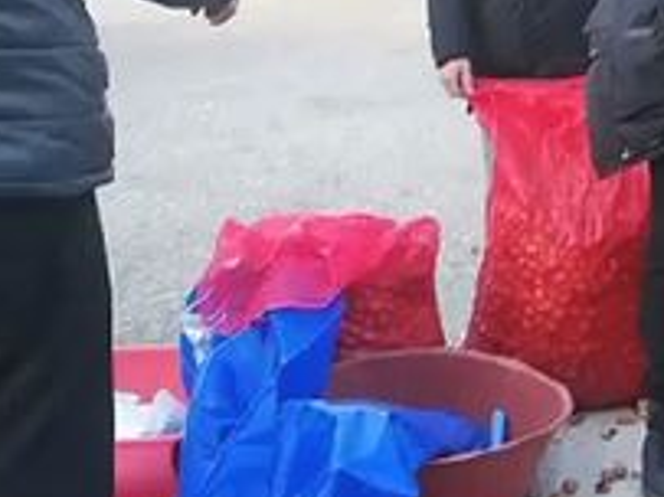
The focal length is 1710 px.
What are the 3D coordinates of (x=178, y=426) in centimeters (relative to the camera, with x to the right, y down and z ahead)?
(-33, 39, 381)

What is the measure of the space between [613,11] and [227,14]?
941mm

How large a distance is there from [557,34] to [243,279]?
1263 mm

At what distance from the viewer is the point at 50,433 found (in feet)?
9.58

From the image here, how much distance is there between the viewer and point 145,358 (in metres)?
4.20

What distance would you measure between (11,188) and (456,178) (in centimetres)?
394

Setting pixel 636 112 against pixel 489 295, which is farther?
pixel 489 295

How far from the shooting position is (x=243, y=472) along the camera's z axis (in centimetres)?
313

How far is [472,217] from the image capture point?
6039 millimetres

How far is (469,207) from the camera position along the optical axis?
6.16m

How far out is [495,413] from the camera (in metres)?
3.78

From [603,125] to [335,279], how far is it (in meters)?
0.65

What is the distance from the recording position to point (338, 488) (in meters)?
3.14

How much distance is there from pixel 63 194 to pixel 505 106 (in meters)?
1.57

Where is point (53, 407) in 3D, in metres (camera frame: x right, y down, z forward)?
(-0.45, 0.26, 2.91)

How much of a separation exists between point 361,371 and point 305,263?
0.35 meters

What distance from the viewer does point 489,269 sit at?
4.10 meters

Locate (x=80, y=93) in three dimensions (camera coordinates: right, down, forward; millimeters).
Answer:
(-401, -251, 2829)

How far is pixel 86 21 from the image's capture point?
2872 mm
